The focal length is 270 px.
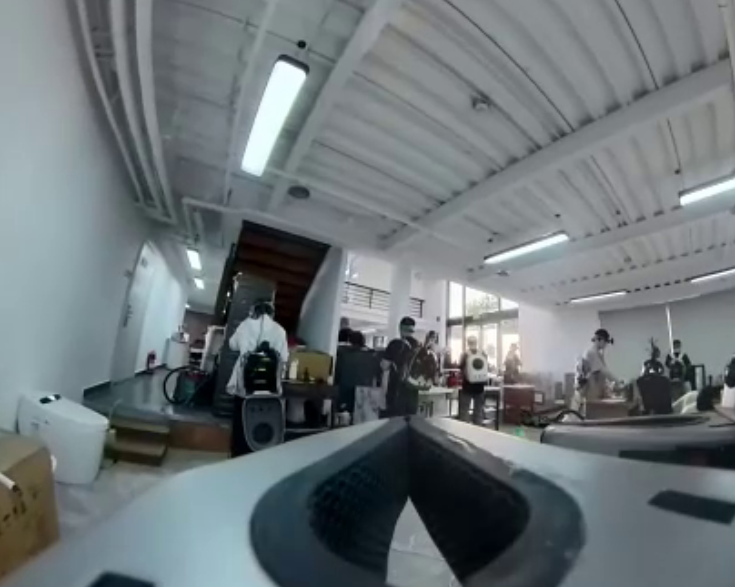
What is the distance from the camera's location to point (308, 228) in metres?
3.235

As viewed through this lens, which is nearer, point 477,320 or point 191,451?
point 191,451

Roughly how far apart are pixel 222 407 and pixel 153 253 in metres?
2.699

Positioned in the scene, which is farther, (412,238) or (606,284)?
(606,284)

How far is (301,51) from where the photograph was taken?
4.359ft

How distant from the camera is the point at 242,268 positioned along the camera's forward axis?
3.658 meters

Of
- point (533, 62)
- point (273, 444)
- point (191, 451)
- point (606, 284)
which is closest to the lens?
point (533, 62)

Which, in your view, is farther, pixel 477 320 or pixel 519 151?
pixel 477 320

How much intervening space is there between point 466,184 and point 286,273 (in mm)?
2816

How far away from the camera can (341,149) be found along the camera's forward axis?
219.6 cm

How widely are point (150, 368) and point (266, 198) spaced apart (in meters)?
3.986

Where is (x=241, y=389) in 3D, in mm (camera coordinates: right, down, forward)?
(-946, 713, 1926)

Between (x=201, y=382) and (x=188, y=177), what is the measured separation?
2.363 meters

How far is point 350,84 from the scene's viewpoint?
61.05 inches

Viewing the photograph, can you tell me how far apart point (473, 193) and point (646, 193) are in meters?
1.851

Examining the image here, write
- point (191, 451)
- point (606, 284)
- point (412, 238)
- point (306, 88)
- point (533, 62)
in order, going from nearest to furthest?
1. point (533, 62)
2. point (306, 88)
3. point (191, 451)
4. point (412, 238)
5. point (606, 284)

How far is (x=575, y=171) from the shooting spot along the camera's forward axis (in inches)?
74.35

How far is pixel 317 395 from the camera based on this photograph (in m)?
2.578

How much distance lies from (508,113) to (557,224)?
1791mm

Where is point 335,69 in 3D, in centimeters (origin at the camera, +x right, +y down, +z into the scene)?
(-21.3, -127.5, 131.1)

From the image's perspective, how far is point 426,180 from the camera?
244.9 cm

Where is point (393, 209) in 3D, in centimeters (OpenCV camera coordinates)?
(29.2, -96.1, 304.8)

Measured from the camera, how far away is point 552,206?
8.013ft
